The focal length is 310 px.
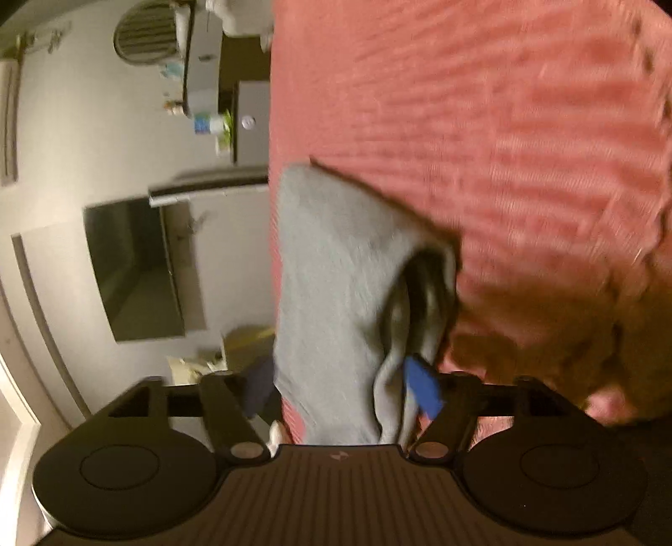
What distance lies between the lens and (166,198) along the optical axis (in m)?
1.52

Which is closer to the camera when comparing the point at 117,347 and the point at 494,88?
the point at 494,88

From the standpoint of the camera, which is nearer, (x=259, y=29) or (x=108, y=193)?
(x=259, y=29)

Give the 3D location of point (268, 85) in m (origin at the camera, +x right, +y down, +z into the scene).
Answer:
(-0.375, -1.001, 1.276)

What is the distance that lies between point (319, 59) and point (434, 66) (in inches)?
7.88

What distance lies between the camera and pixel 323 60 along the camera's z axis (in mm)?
267

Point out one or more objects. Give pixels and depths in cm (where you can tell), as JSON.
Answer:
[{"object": "pants", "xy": [332, 273]}, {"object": "bedspread", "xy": [504, 126], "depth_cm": 11.5}]

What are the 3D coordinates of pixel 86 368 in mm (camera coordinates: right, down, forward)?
(-2290, 705, 2008)

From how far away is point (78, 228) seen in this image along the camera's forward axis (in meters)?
1.54

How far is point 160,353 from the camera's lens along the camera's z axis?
7.343ft

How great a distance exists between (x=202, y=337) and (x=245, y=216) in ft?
3.44

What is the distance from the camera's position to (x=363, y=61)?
0.20m

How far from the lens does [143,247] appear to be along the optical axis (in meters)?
1.78

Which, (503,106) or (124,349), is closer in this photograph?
(503,106)

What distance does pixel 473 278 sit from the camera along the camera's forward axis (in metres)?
0.15

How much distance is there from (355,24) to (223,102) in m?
1.53

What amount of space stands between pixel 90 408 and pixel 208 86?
3049 millimetres

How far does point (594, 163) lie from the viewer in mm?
79
